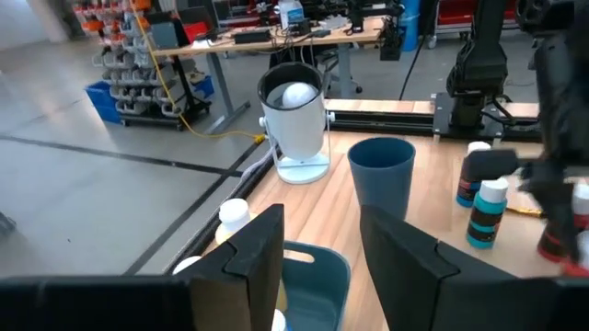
In the gripper's camera frame, the direction toward the tray near <316, 280> is down.
The Euclidean distance from the gripper fingertips to the white cap near <493, 188> is 0.31 metres.
To bring the tool in line with the blue paint bottle near <485, 215>, nudge it right.
The gripper's remaining advance to be level with the tray near <316, 280> is 0.19 metres.
The approach depth from the fingertips to the blue paint bottle near <485, 215> is about 0.22 metres.
